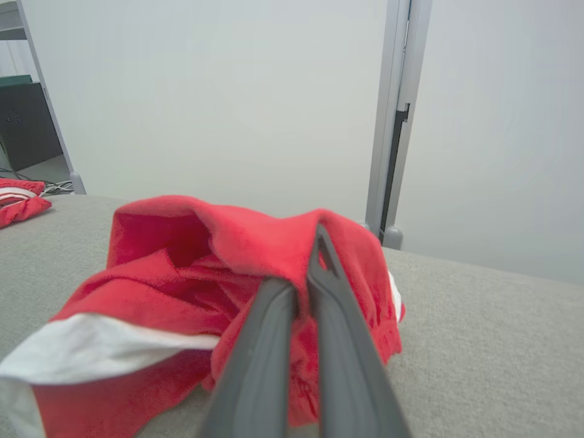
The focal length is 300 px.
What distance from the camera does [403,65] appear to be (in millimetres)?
502

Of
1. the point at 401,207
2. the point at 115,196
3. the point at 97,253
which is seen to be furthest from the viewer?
the point at 115,196

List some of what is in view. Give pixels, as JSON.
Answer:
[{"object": "red fabric", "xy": [187, 274]}]

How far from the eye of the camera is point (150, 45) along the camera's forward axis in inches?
26.63

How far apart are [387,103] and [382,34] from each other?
11.2cm

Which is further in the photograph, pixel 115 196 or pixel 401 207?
pixel 115 196

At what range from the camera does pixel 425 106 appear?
1.677 feet

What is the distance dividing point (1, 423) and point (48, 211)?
37.9 cm

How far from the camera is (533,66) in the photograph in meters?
0.423

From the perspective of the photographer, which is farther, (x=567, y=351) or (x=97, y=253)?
(x=97, y=253)

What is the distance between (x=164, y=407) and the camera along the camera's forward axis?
18.7 cm

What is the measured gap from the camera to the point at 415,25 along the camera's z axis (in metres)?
0.469

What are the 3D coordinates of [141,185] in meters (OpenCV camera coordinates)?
(-0.442, -0.100, 0.891)

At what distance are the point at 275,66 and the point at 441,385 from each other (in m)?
0.585

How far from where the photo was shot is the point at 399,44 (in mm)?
488

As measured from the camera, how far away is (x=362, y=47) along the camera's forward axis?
50.9 cm

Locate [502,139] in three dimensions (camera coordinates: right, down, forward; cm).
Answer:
(36.0, -13.7, 48.2)

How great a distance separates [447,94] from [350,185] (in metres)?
0.243
